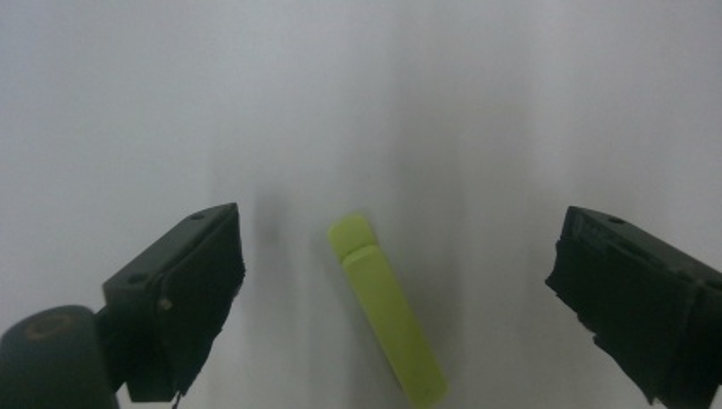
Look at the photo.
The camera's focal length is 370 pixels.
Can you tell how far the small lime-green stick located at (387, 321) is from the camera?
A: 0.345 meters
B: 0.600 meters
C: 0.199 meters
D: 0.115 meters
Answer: D
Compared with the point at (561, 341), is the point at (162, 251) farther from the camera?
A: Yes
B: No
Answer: B
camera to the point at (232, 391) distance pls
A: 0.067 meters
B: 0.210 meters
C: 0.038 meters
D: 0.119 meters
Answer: D
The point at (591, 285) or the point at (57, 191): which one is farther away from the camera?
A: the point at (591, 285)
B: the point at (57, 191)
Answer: B
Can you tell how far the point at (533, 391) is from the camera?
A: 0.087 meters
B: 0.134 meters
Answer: B
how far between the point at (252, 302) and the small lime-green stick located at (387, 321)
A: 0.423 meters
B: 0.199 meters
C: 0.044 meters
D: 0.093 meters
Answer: C
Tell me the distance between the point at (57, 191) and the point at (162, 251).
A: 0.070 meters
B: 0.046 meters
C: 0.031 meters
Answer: A
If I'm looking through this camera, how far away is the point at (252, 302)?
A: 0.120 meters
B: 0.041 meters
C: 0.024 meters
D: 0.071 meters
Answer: A
